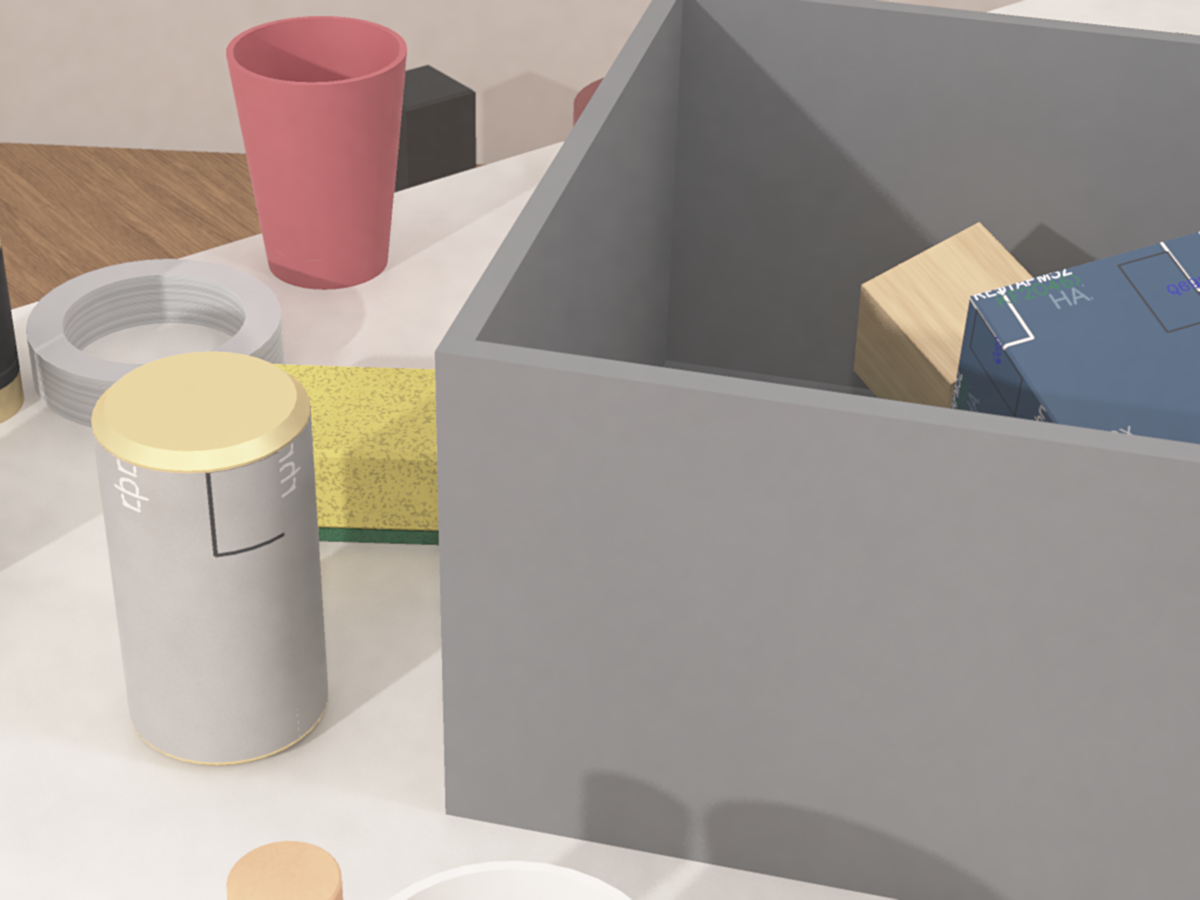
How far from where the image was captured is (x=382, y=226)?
94.5cm

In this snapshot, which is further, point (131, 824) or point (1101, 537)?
point (131, 824)

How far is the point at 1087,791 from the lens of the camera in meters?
0.594

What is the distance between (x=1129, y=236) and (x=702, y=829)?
1.049ft

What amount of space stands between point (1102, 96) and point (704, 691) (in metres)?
0.315

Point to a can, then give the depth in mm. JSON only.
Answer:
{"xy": [214, 554], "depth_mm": 627}

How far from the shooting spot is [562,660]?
61.5cm

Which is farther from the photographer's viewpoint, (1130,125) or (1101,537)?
(1130,125)

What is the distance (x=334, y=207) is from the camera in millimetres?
920

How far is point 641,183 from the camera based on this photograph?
30.68 inches

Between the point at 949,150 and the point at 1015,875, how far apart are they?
313 millimetres

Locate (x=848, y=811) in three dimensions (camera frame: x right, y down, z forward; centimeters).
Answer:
(7.4, 10.8, 62.0)

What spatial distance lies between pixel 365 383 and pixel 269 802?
19.6 centimetres

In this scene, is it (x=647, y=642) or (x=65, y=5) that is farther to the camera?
(x=65, y=5)

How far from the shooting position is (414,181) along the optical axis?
265.2 centimetres

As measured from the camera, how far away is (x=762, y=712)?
1.993ft

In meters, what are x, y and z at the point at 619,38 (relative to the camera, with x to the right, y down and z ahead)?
(0.029, -0.614, 3.106)

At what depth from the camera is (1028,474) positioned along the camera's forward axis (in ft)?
1.784
